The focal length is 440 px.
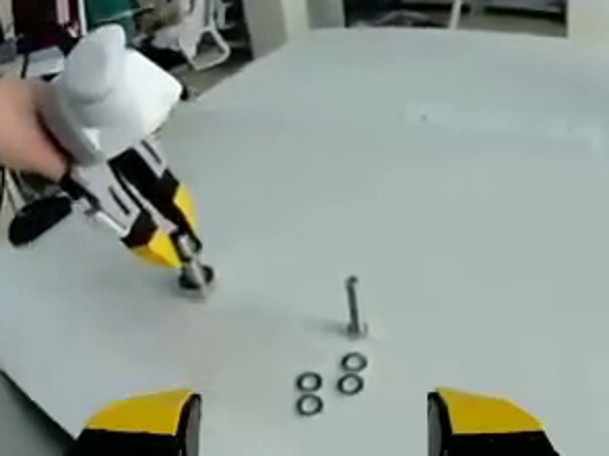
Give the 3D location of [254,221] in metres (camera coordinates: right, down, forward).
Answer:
(-0.054, -0.007, 0.477)

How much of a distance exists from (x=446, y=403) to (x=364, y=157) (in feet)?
1.559

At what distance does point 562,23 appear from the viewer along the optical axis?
385.6 centimetres

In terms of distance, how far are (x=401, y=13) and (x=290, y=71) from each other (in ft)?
12.836

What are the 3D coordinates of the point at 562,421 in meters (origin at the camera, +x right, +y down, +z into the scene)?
(0.172, 0.132, 0.235)

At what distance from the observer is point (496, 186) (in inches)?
17.92

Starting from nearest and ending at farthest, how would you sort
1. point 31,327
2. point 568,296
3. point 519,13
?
point 568,296 → point 31,327 → point 519,13

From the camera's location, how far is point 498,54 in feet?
2.726

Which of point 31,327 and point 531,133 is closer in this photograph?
point 31,327

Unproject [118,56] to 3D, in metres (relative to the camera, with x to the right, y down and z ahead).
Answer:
(-0.104, -0.095, 0.217)

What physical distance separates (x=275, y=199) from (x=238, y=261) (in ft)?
0.350

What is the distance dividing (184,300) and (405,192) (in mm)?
261

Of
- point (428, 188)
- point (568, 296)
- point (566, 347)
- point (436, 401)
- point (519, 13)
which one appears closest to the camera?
point (436, 401)

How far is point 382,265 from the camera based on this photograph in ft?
1.282

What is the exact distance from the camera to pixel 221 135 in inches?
26.83

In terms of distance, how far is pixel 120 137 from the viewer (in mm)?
246

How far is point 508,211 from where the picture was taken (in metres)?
0.419

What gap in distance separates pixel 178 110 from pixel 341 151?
412 mm

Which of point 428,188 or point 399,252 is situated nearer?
point 399,252

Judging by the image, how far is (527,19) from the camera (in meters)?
4.064

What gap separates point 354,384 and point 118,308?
23.8 centimetres

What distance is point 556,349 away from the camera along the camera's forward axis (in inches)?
11.08

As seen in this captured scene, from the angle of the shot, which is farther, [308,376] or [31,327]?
[31,327]
